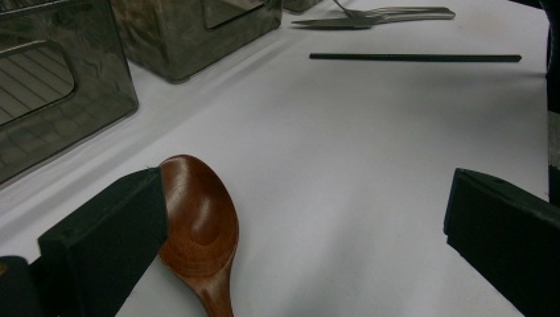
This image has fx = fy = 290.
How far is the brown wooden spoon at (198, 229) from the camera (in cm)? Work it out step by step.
Real size ≈ 6.7 cm
Opposite edges: (198, 296), (200, 160)
Apparent size = √((200 − 198)² + (296 − 160)²) = 136 px
Distance from the camera = focal length × real size / apparent size = 290 × 6.7 / 136 = 14.3 cm
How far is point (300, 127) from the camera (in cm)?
20.9
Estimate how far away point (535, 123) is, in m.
0.244
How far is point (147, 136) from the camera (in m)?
0.187
